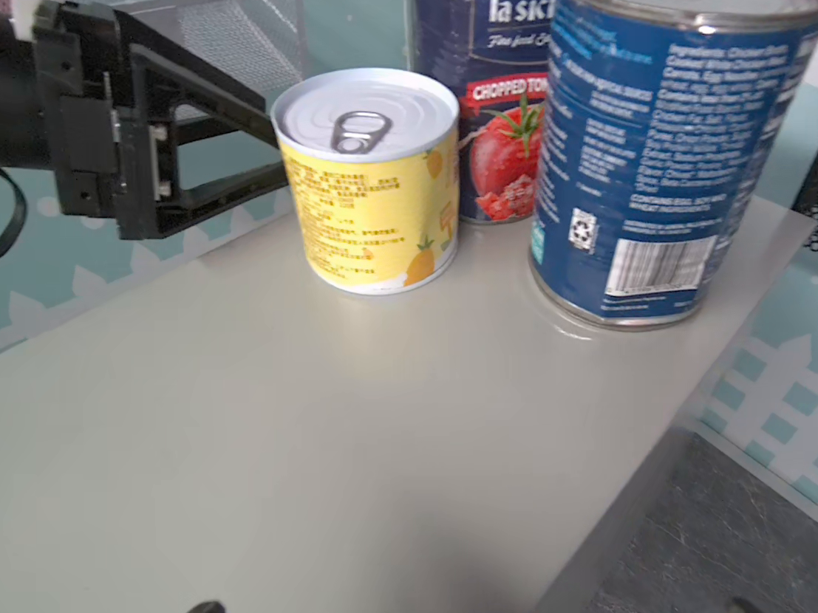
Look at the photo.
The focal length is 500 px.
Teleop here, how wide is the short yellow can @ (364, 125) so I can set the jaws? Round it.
7 cm
